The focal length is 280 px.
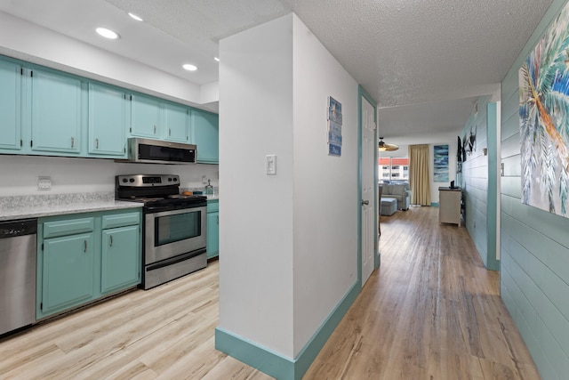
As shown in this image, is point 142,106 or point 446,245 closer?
point 142,106

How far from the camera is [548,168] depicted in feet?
4.51

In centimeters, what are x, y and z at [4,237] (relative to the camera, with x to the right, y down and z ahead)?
(-198, 33, 194)

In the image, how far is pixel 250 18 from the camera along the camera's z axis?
62.6 inches

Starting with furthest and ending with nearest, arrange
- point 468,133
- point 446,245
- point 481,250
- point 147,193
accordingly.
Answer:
point 468,133
point 446,245
point 481,250
point 147,193

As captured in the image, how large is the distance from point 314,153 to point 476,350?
1738 mm

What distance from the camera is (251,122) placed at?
1.70 metres

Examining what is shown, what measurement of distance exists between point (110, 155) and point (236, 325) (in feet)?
7.21

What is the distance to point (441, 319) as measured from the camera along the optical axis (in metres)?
2.29

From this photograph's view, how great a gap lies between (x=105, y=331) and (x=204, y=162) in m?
2.34

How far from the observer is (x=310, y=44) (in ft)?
5.63

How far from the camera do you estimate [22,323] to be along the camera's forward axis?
2049mm

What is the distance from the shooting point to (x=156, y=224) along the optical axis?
290 centimetres

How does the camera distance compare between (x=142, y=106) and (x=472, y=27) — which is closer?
(x=472, y=27)

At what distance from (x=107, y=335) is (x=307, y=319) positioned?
59.0 inches

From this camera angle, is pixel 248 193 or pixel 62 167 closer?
pixel 248 193

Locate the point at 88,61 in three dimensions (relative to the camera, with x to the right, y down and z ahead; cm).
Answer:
(-179, -117, 251)

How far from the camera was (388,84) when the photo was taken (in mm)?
2744

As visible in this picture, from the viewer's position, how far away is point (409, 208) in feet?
31.3

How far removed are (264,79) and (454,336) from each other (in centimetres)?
225

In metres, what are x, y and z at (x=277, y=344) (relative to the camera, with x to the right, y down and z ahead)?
(-0.04, 0.92, 1.63)

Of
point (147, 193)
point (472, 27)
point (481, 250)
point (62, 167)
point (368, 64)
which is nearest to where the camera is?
point (472, 27)

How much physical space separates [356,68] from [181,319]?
2.53 metres
